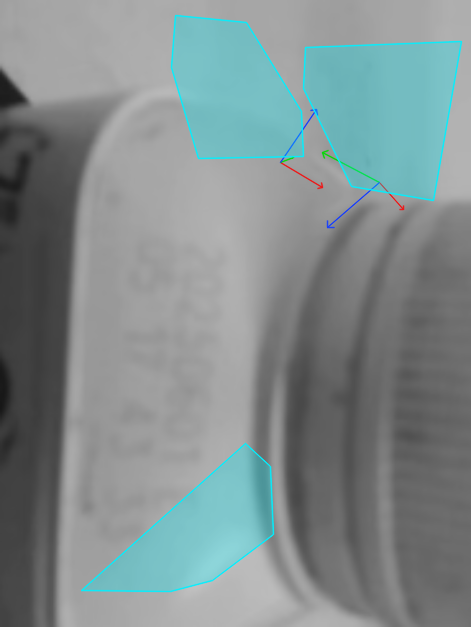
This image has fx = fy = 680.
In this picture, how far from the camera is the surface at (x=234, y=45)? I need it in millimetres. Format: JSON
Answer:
{"estimate_mm": 225}
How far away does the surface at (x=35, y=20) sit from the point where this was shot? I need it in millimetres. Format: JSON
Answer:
{"estimate_mm": 159}
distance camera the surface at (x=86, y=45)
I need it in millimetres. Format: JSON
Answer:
{"estimate_mm": 172}
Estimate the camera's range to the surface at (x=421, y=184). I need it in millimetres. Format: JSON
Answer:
{"estimate_mm": 376}
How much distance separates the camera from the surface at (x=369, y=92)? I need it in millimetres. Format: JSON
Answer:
{"estimate_mm": 316}
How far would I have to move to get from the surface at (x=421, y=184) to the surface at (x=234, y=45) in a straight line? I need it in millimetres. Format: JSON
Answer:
{"estimate_mm": 183}
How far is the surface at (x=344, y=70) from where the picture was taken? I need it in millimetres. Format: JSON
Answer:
{"estimate_mm": 295}
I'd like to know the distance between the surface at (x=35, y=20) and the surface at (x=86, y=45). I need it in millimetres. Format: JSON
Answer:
{"estimate_mm": 15}
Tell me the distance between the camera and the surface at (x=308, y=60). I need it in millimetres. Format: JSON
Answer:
{"estimate_mm": 268}
